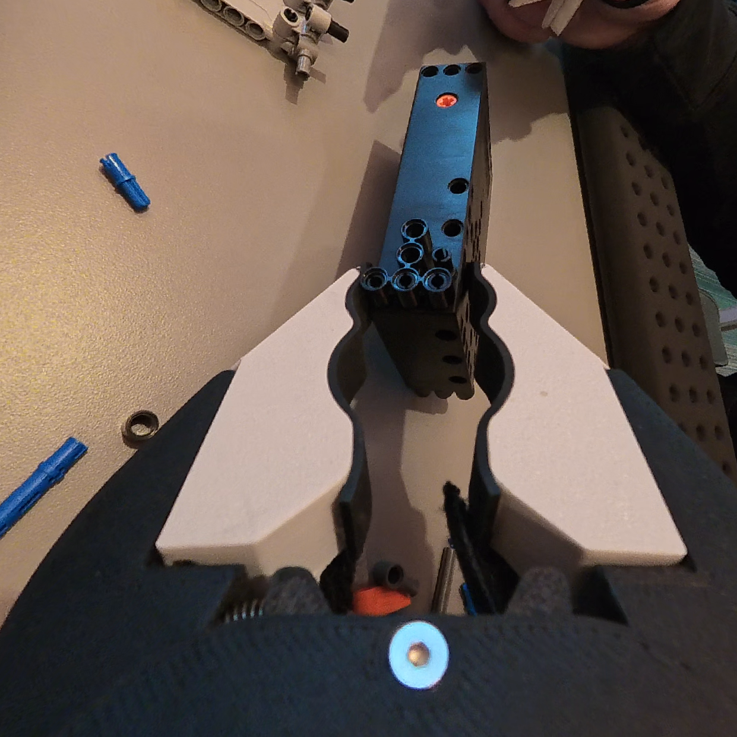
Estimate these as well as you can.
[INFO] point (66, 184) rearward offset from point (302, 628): 81 mm
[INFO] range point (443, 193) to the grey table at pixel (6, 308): 115 mm
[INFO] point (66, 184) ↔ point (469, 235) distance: 113 mm
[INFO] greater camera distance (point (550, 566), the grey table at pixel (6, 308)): the grey table at pixel (6, 308)
